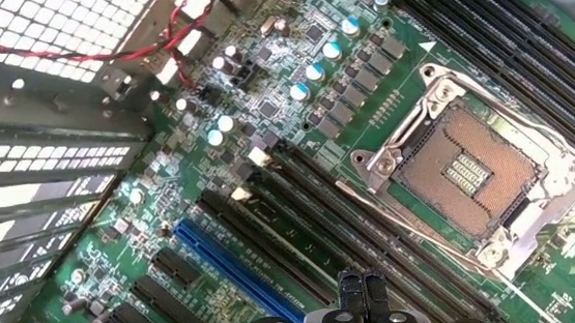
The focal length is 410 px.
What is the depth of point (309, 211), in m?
0.21
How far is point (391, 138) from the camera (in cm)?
20.5
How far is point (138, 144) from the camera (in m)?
0.21
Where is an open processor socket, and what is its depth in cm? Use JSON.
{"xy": [466, 172], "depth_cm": 20.5}
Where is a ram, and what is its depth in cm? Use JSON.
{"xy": [295, 229], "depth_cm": 21.0}
